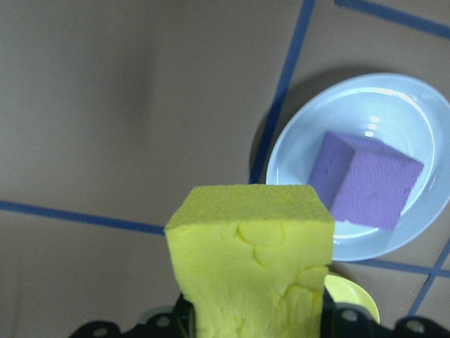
What would you say the width of the purple block is?

It measures about 0.081 metres.

